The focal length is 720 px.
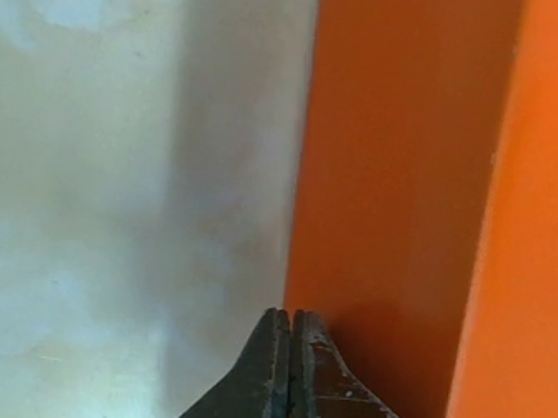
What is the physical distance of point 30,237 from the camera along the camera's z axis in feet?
0.463

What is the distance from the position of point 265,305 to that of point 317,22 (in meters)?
0.064

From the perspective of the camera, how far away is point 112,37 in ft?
0.454

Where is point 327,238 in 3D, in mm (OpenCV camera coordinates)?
(10, 6, 152)

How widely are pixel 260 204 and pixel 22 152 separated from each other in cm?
5.1

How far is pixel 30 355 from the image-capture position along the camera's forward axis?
146mm

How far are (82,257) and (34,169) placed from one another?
20mm

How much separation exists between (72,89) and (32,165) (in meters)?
0.016

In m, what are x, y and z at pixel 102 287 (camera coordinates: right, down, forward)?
(-0.037, 0.016, 0.149)

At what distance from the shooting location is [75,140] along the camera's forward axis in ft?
0.460

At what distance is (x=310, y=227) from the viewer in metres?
0.158

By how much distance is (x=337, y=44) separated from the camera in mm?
151

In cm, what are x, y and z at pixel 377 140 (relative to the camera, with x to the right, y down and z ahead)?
(1.9, -1.3, 14.0)

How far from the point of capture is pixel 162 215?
0.151 meters

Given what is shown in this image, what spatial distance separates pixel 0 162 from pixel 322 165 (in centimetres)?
6.4

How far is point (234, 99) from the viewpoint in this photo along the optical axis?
152 millimetres

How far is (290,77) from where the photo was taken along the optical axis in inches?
6.14
